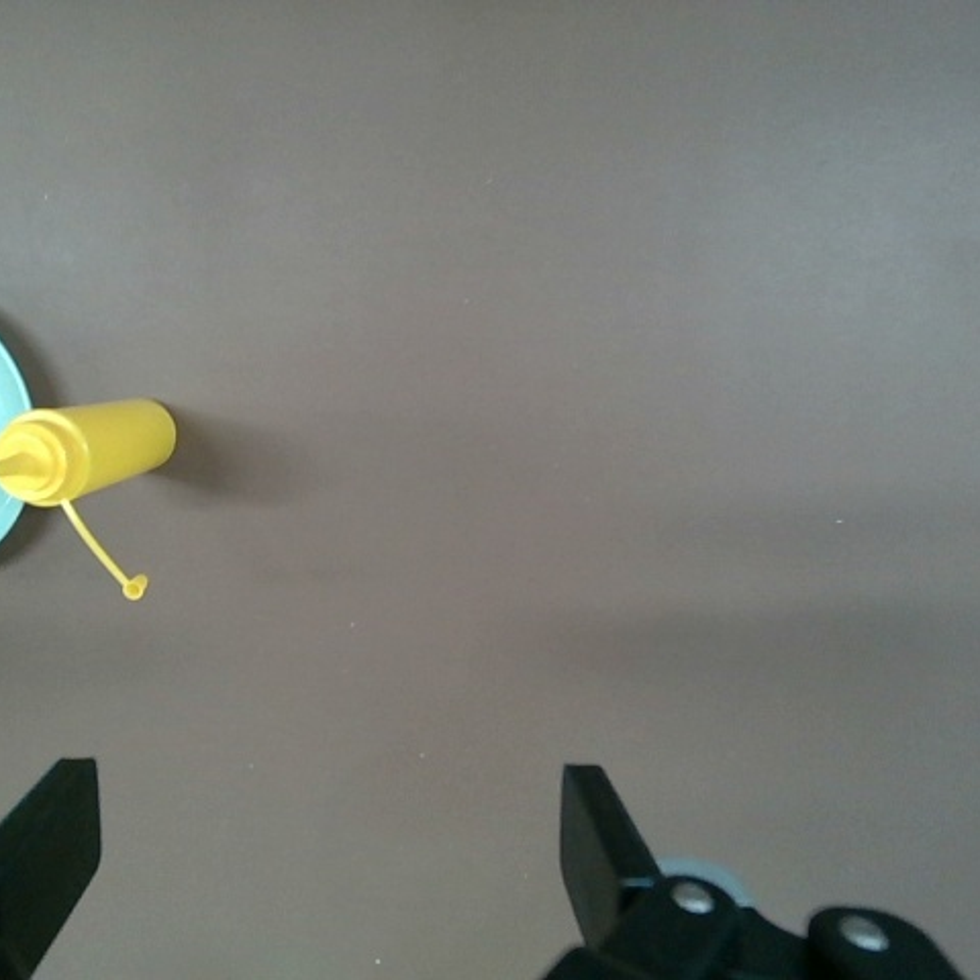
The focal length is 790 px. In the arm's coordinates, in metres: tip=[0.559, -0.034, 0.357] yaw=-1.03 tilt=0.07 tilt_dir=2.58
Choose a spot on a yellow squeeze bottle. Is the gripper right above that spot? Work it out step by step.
Yellow squeeze bottle: pixel (54, 454)
Spot straight below the gripper: (402, 503)
Gap right in the image ≈ -0.159 m
Gap up in the image ≈ 0.048 m
Image right, in the arm's axes = (cos(yaw), sin(yaw)) = (cos(-1.03), sin(-1.03)) = (0.515, -0.857)
Image up, in the arm's axes = (-sin(yaw), cos(yaw)) = (0.857, 0.515)
Move = gap right * image right + gap up * image up = -0.159 * (0.515, -0.857) + 0.048 * (0.857, 0.515) = (-0.041, 0.161) m
Target = tip + move = (0.559, -0.034) + (-0.041, 0.161) = (0.518, 0.127) m
Length of the move = sqrt((-0.041)^2 + 0.161^2) = 0.166 m
Lined up (within 0.02 m)? 0.166 >= 0.02, so no
